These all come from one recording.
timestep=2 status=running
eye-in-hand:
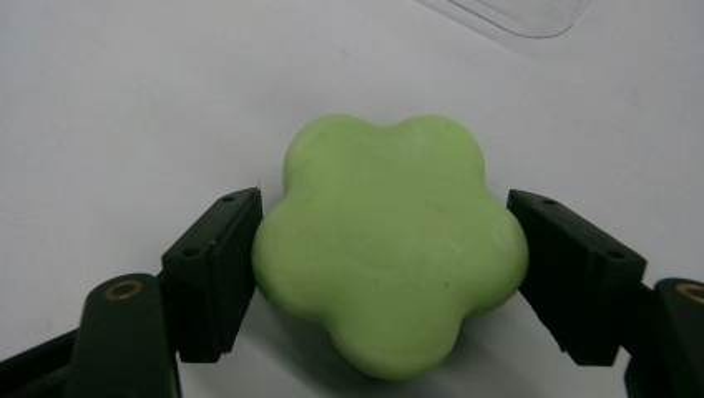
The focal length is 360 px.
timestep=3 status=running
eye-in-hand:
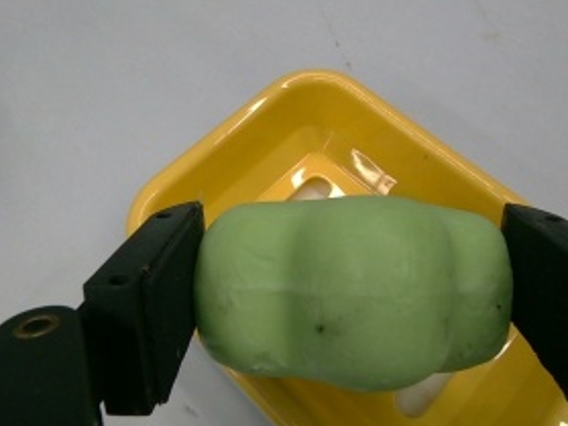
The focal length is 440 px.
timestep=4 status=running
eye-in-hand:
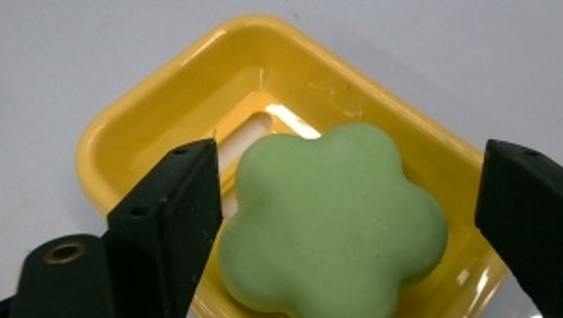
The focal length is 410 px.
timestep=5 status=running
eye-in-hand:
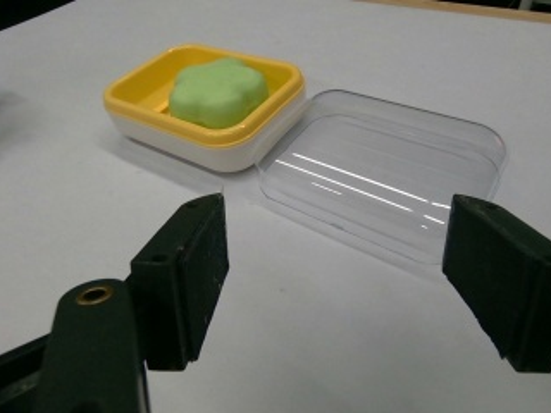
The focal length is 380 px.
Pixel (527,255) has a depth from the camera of 2.6 inches.
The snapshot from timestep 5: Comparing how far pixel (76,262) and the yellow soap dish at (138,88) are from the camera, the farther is the yellow soap dish at (138,88).
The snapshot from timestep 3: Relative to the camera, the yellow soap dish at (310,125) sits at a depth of 6.4 inches.
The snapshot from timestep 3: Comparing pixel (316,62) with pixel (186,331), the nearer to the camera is pixel (186,331).
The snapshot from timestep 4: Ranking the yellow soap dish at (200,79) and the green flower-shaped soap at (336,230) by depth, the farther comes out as the yellow soap dish.
